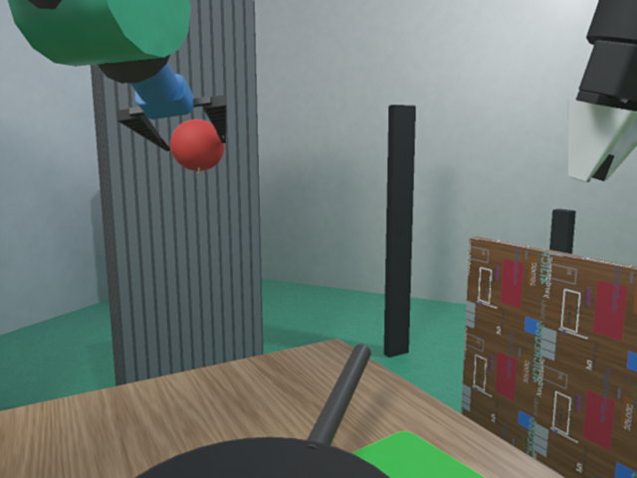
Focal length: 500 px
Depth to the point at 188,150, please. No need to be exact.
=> 71 cm.
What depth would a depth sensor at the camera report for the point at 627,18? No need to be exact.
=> Approximately 29 cm.
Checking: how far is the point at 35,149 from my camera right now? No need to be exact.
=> Approximately 276 cm.
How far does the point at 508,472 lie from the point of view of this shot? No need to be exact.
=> It's roughly 48 cm from the lens.
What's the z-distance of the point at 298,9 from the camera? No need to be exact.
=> The camera is 333 cm from the point at 298,9.
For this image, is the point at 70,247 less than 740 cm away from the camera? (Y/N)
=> Y.
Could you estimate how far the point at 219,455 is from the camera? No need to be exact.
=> Approximately 44 cm.
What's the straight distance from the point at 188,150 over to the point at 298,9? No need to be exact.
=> It comes to 297 cm.
